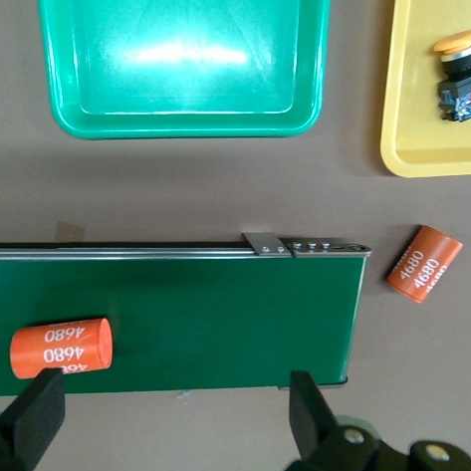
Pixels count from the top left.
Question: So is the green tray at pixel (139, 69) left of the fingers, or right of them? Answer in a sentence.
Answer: To reach the green tray at pixel (139, 69), the hand has to go left.

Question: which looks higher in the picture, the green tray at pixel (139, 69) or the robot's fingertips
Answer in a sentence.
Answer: In the picture, the green tray at pixel (139, 69) appears higher than the robot's fingertips.

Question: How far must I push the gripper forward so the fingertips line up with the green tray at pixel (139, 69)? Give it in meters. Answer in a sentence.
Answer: Counting only the direction the gripper points, the green tray at pixel (139, 69) is ahead of the jaw tips by 0.225 meters.

